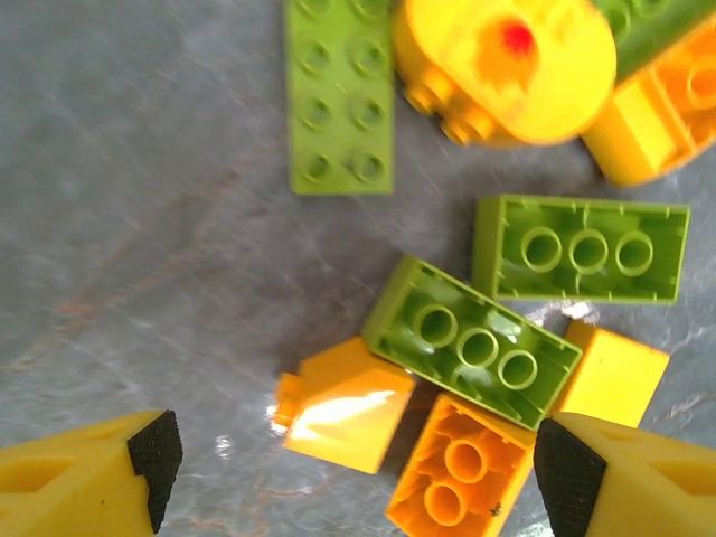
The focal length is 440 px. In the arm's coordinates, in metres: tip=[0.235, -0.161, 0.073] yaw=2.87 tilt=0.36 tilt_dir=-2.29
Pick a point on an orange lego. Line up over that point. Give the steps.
Orange lego: pixel (465, 472)
Going straight down, the gripper lands at: (340, 375)
Gap right in the picture ≈ 0.040 m
Gap up in the picture ≈ -0.037 m
Picture right, in the arm's axes = (cos(yaw), sin(yaw)) = (cos(2.87), sin(2.87)) = (-0.963, 0.268)
Picture up, in the arm's axes = (-sin(yaw), cos(yaw)) = (-0.268, -0.963)
Move = gap right × picture right + gap up × picture up = 0.040 × (-0.963, 0.268) + (-0.037) × (-0.268, -0.963) = (-0.029, 0.046) m
Goal = tip + move = (0.235, -0.161) + (-0.029, 0.046) = (0.206, -0.115) m
Length of the move = √((-0.029)² + 0.046²) = 0.054 m
Lined up to begin with (within 0.02 m)? 0.054 ≥ 0.02, so no
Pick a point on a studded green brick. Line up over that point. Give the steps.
Studded green brick: pixel (339, 49)
Going straight down, the gripper lands at: (340, 375)
Gap right in the picture ≈ 0.004 m
Gap up in the picture ≈ 0.095 m
Picture right, in the arm's axes = (cos(yaw), sin(yaw)) = (cos(2.87), sin(2.87)) = (-0.963, 0.268)
Picture up, in the arm's axes = (-sin(yaw), cos(yaw)) = (-0.268, -0.963)
Move = gap right × picture right + gap up × picture up = 0.004 × (-0.963, 0.268) + 0.095 × (-0.268, -0.963) = (-0.029, -0.090) m
Goal = tip + move = (0.235, -0.161) + (-0.029, -0.090) = (0.206, -0.251) m
Length of the move = √((-0.029)² + (-0.090)²) = 0.095 m
Lined up to begin with (within 0.02 m)? 0.095 ≥ 0.02, so no
